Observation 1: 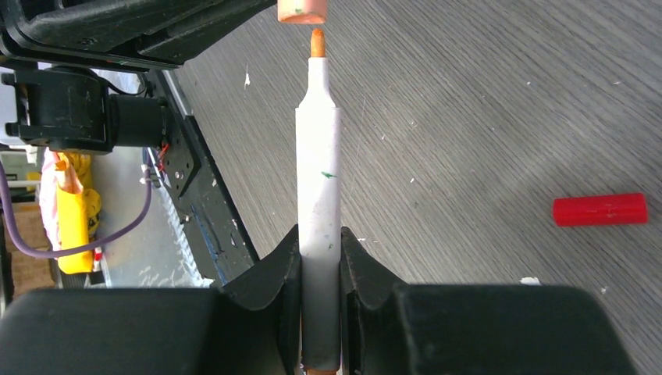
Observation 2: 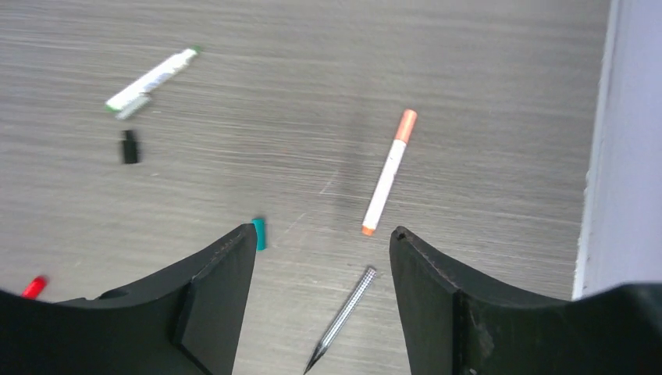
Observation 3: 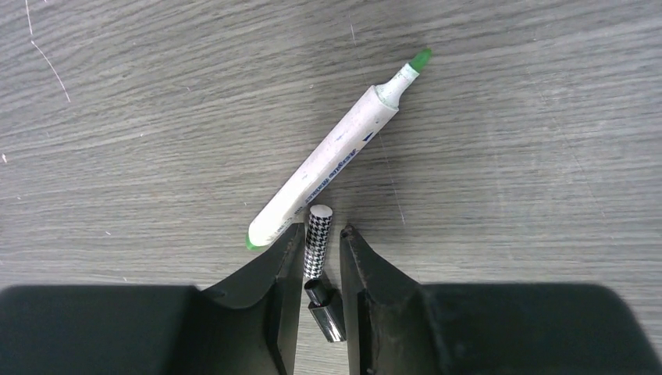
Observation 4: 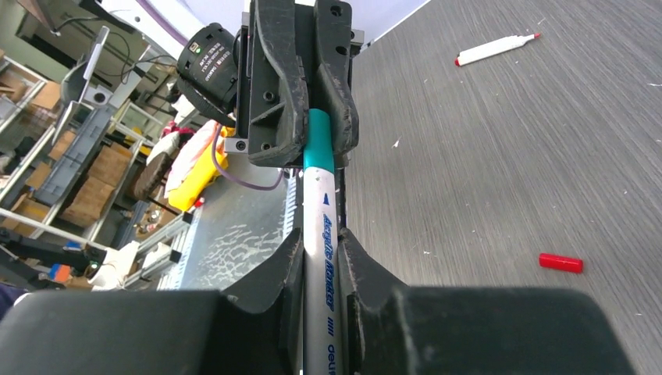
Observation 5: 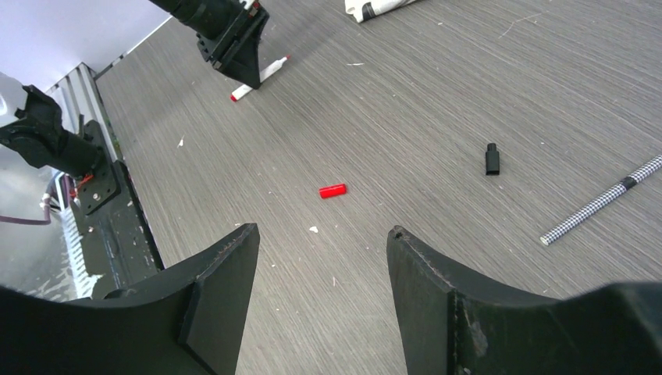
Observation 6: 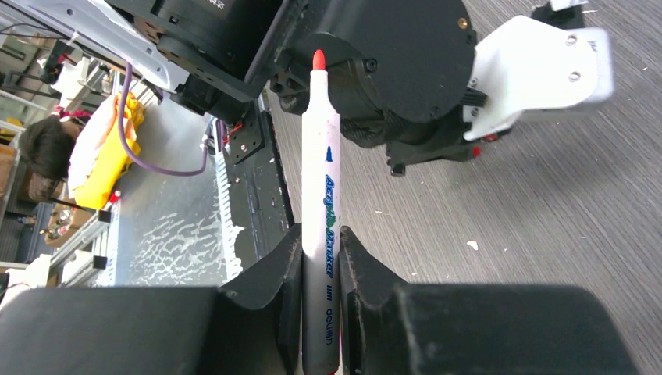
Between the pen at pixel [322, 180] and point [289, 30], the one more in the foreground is the pen at pixel [322, 180].
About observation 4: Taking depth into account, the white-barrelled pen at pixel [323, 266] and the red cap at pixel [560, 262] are 268 mm apart.
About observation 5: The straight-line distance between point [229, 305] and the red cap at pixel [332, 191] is 294 mm.
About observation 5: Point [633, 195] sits 300 mm from the camera.
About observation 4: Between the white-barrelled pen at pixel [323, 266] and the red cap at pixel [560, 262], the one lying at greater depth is the red cap.
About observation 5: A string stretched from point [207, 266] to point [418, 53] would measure 430 mm.
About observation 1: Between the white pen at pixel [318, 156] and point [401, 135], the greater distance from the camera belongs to point [401, 135].
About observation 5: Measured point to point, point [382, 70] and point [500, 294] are 423 mm apart.
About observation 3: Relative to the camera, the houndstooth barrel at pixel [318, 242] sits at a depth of 149 mm.
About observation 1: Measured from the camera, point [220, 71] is 352 mm away.
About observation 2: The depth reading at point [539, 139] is 313 mm.
